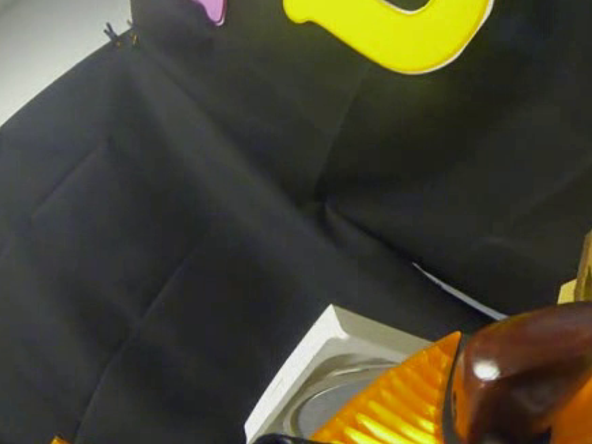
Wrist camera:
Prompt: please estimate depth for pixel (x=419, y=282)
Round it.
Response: ~87 cm

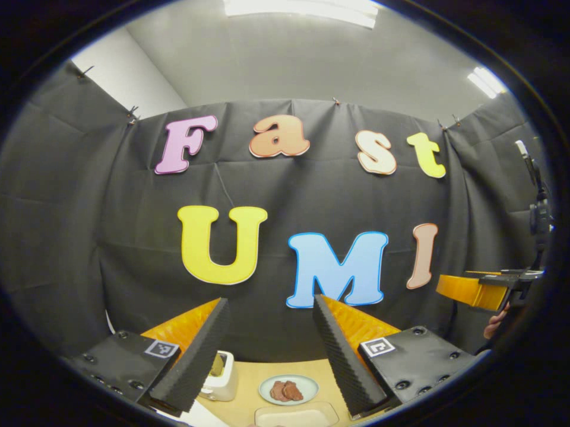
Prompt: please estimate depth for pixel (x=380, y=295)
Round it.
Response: ~58 cm

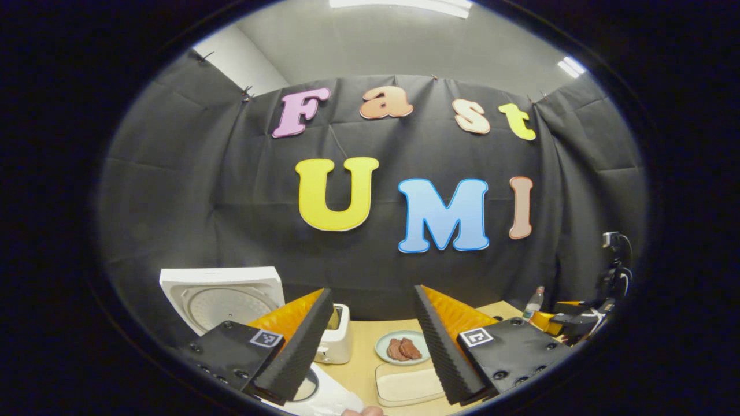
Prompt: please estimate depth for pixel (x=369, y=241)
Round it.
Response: ~72 cm

